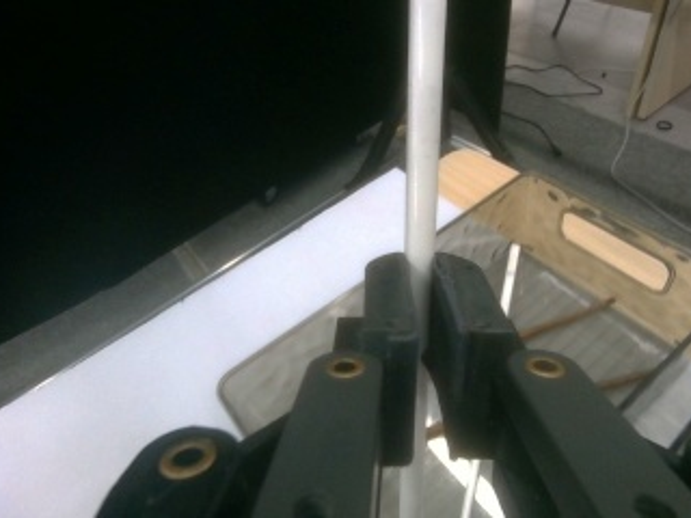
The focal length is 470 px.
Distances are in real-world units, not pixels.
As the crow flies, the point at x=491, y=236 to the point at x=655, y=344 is 13.5cm.
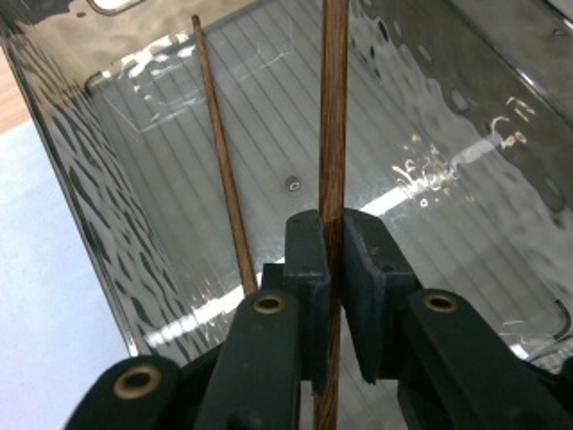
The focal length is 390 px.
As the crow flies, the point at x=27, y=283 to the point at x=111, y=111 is 10.4cm.
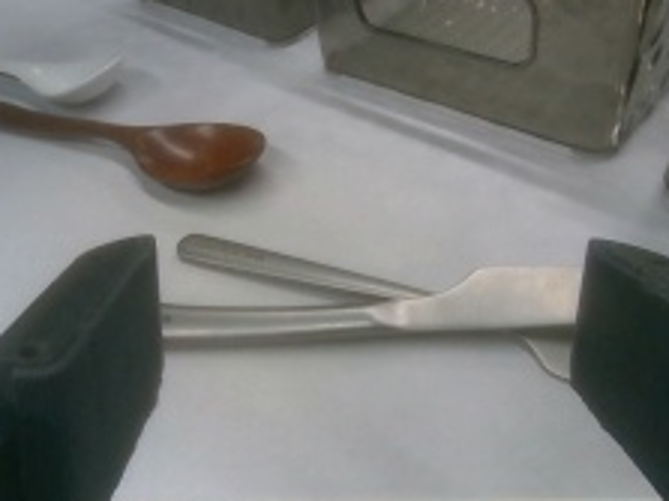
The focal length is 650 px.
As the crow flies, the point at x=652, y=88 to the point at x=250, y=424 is 19.7cm.
